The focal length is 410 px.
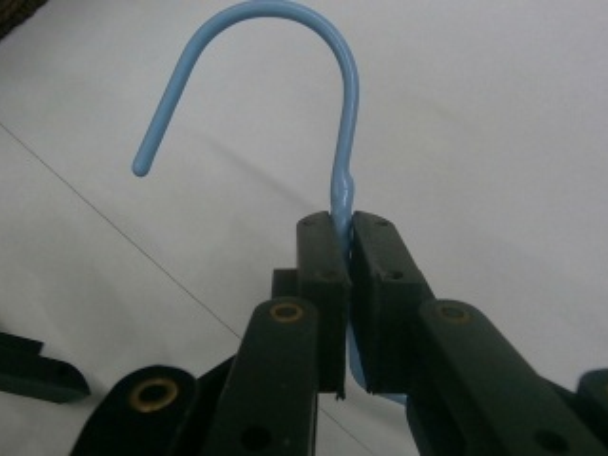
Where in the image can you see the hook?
(350, 94)

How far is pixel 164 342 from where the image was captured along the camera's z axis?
0.162 m

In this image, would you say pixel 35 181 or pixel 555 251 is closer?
pixel 555 251

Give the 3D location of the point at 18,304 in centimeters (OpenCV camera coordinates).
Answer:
(-12.0, 3.2, 17.2)

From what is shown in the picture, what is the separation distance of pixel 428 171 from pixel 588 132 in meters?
0.072

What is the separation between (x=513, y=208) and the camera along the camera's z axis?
16.9 cm

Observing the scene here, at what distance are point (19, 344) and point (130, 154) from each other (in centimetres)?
9.0

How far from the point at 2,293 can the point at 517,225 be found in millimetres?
216

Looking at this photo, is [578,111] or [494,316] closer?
[494,316]

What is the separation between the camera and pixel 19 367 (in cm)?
13.1

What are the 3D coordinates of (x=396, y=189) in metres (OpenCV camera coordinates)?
(0.039, -0.017, 0.176)

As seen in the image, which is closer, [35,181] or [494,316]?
[494,316]

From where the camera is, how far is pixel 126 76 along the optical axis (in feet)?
0.674

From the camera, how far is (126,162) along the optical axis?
190 millimetres

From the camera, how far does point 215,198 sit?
18.0 cm

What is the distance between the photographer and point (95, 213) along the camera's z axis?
18.2cm

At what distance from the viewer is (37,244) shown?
0.180m

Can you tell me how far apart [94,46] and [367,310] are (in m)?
0.212
